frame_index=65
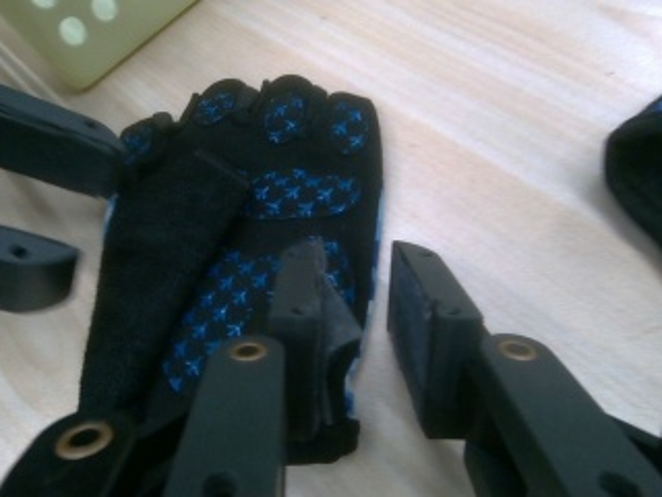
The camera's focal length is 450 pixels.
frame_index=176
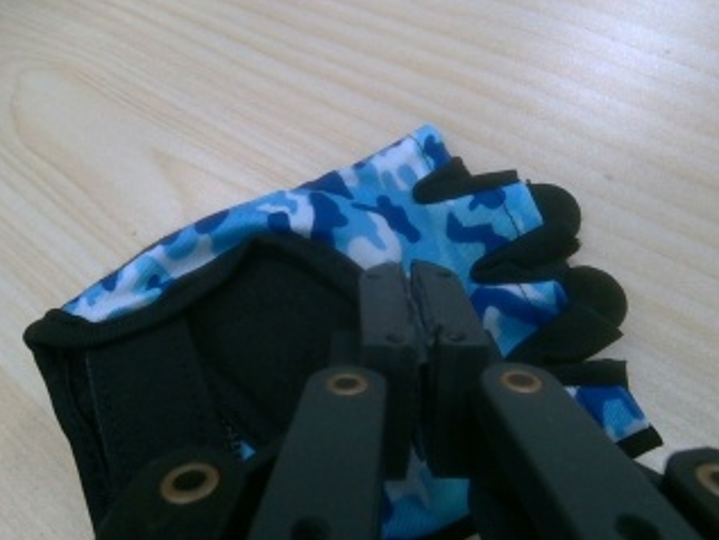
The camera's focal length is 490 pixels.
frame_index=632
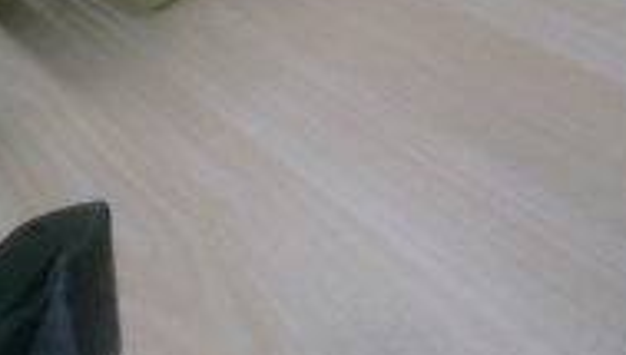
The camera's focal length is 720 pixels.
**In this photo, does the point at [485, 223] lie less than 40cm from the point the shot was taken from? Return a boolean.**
True

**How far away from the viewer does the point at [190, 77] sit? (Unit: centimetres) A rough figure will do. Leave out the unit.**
25

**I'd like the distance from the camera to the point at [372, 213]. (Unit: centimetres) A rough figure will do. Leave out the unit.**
19

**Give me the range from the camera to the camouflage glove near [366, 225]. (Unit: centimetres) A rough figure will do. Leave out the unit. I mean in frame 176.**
10

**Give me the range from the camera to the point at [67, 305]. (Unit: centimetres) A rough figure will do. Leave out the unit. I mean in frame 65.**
14

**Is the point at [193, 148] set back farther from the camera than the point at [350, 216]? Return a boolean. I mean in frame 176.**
True

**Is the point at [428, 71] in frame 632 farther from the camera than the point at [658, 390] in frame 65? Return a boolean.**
True

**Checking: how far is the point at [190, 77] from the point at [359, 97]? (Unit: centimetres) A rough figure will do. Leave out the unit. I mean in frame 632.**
6

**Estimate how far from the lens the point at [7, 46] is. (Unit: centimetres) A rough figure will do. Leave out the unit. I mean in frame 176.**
18

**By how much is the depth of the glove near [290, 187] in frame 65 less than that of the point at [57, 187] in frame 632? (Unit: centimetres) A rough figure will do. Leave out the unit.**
10

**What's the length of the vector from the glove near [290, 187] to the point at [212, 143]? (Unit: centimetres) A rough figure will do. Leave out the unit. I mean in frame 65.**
3

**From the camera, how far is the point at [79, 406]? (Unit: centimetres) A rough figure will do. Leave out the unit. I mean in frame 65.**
9

